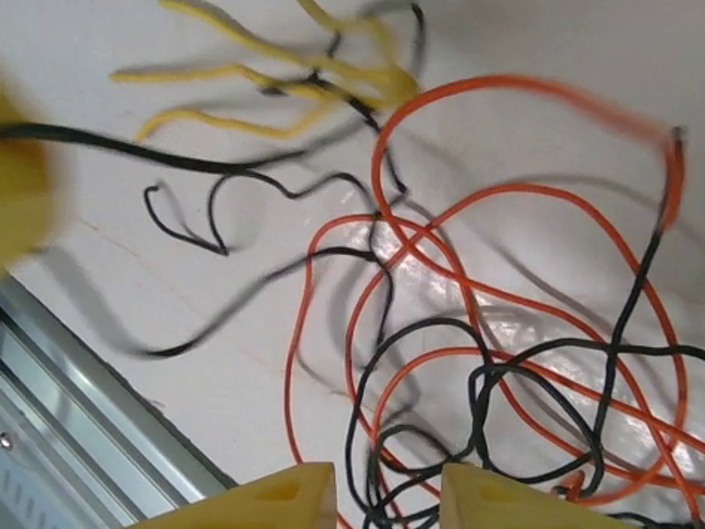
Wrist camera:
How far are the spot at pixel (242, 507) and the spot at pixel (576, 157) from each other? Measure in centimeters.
10.2 cm.

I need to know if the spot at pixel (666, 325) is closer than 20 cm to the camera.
Yes.

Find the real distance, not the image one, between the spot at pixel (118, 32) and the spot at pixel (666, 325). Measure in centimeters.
19.2 cm.

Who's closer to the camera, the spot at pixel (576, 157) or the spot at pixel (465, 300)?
The spot at pixel (576, 157).

